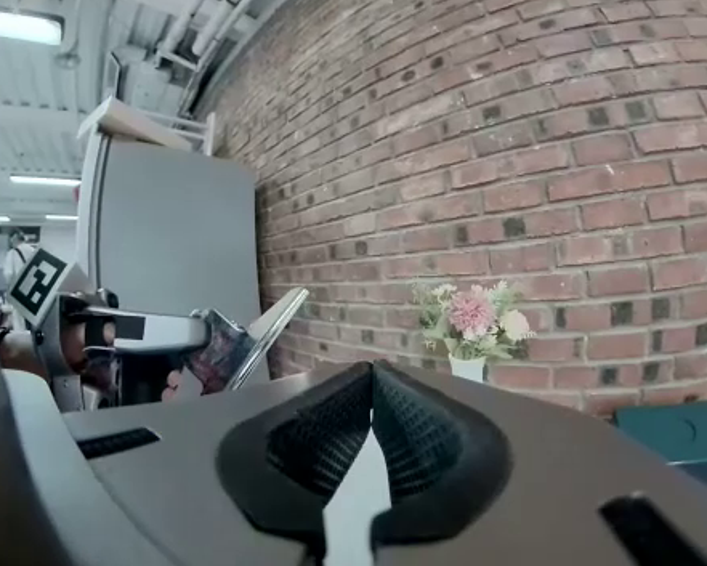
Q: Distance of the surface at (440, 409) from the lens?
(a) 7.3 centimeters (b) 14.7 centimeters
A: a
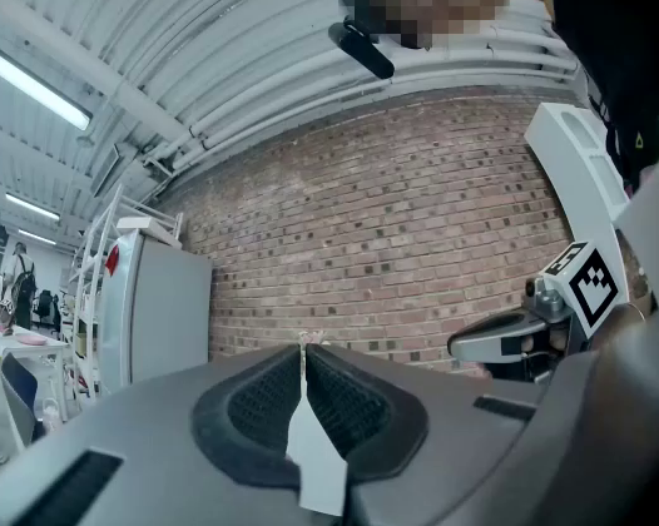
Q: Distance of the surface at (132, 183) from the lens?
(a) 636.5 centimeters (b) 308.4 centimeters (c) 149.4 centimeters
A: c
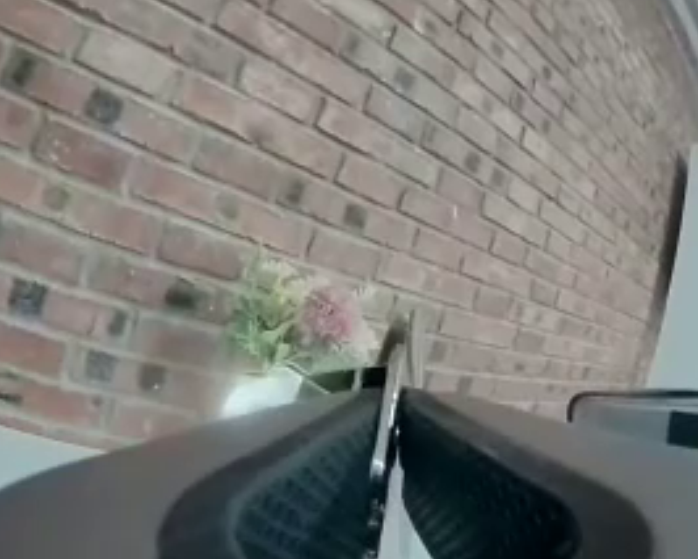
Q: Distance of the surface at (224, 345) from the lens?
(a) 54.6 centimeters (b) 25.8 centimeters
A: a
